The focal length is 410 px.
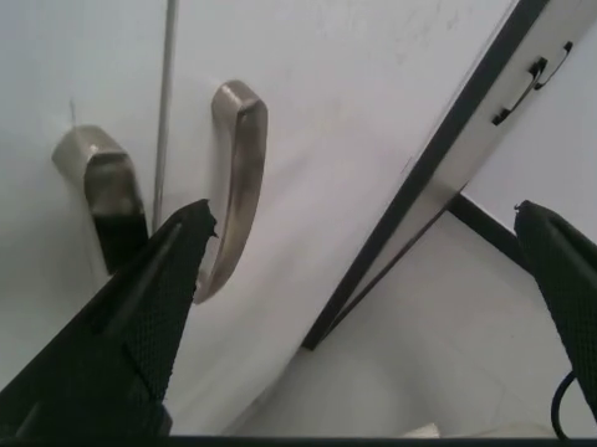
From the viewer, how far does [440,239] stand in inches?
48.19

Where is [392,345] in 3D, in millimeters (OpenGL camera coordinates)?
(221, -290, -940)

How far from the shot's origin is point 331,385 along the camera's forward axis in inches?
32.62

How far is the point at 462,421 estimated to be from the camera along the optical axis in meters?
0.85

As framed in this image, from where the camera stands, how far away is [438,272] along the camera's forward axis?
112.3cm

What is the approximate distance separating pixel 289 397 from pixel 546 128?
2.869 ft

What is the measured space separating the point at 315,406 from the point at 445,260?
23.72 inches

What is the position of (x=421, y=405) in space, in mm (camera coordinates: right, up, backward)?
(268, -400, -861)

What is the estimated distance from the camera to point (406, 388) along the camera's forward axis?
2.876ft

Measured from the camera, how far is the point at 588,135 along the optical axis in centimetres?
90.3

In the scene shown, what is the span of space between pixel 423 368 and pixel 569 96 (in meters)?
0.74

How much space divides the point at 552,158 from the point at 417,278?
46.8 centimetres

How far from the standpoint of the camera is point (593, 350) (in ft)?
0.27

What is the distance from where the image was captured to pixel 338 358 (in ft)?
2.87

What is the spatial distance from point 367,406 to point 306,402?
0.13 m

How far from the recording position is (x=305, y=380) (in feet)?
2.69

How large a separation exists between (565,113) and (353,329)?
729 mm

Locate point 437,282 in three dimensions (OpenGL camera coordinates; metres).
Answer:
(0.384, -0.164, -1.096)
